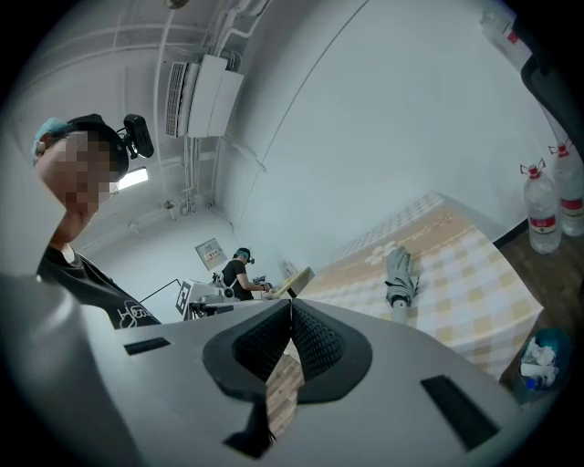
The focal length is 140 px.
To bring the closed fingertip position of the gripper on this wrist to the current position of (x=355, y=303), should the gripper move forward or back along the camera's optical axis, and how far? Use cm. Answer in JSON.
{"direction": "forward", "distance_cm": 32.0}

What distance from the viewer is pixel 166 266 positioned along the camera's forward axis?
1.593m

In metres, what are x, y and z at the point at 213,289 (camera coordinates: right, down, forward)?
(-0.136, 0.101, 0.209)

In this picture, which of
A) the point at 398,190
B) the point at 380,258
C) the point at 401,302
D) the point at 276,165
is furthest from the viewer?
the point at 276,165

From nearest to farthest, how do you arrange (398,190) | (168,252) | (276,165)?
1. (398,190)
2. (276,165)
3. (168,252)

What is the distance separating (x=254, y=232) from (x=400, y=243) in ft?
6.199

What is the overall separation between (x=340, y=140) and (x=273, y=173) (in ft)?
2.545

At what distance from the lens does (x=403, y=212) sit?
785 millimetres

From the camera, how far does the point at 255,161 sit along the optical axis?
1.471 metres

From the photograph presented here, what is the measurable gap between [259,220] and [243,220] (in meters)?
0.404

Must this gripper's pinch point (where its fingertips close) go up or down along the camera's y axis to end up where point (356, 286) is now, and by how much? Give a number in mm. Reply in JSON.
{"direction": "down", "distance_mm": 179}

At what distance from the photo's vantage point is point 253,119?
127.3 centimetres

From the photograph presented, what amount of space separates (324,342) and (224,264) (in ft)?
8.033

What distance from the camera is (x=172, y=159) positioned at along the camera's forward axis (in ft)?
4.312

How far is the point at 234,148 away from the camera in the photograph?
1.569 m

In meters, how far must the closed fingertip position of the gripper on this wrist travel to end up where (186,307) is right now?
0.169

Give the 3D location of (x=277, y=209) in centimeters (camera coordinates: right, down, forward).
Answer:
(-16.7, -25.4, 161.4)

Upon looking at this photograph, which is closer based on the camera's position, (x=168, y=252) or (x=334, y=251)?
(x=334, y=251)

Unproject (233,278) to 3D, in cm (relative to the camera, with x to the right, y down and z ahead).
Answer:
(-58.7, 47.8, 128.0)

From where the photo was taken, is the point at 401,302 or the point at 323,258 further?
the point at 323,258

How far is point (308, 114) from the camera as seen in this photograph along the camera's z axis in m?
0.960

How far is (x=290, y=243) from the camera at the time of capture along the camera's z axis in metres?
1.733

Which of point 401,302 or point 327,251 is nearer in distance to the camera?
point 401,302

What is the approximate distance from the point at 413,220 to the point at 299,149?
105.5cm

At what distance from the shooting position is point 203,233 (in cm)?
211.8

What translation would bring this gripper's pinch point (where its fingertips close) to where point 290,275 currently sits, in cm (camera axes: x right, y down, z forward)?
(-1.2, 56.6, 173.6)

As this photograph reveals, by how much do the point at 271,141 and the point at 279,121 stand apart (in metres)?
0.219
